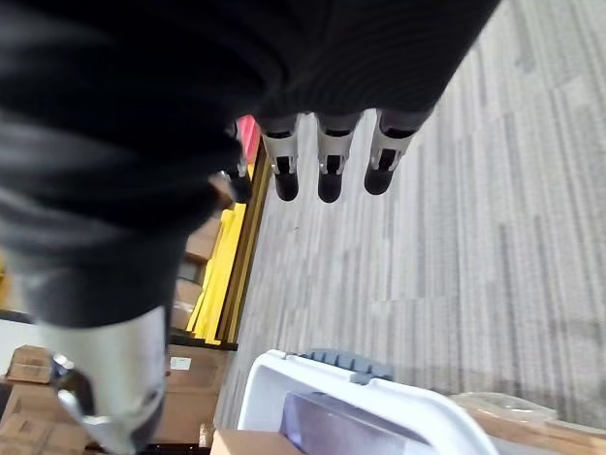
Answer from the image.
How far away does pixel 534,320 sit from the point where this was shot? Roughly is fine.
Depth: 51 centimeters.
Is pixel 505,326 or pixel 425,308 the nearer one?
Should be pixel 505,326.
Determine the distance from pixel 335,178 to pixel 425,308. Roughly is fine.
Approximately 61 centimeters.
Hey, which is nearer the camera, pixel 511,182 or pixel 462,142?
It looks like pixel 511,182 is nearer.
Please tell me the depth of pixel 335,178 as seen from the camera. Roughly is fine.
17 centimeters.
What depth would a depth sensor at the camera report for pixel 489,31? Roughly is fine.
Its depth is about 74 centimeters.
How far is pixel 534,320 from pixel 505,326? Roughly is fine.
That's roughly 4 centimeters.
